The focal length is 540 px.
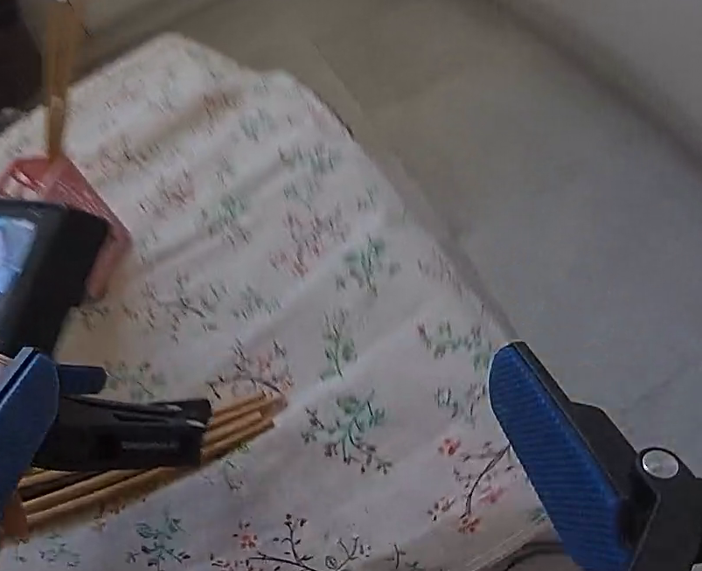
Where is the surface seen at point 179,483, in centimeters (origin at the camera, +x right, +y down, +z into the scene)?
(-9.8, 12.2, 29.8)

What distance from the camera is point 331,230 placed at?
0.375 metres

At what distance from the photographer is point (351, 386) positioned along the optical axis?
30.8 centimetres

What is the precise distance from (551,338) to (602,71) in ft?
1.473

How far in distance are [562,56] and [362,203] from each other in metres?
0.633

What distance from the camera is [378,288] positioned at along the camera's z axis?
13.40 inches

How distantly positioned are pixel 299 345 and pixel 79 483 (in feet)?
0.567

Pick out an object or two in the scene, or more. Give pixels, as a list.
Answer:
- holder (88, 203)

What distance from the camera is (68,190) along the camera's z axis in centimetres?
35.0

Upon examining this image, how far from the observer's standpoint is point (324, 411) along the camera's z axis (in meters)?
0.303

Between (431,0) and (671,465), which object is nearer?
(671,465)

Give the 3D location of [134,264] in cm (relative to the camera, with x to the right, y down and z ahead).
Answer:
(-17.2, -1.4, 40.5)

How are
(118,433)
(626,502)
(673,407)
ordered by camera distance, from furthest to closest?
1. (673,407)
2. (118,433)
3. (626,502)

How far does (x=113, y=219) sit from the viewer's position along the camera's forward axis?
15.93 inches

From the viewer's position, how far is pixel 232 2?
122.5cm

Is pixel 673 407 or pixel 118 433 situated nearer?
pixel 118 433

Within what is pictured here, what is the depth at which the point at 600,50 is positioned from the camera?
0.691 meters

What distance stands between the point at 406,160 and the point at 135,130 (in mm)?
404
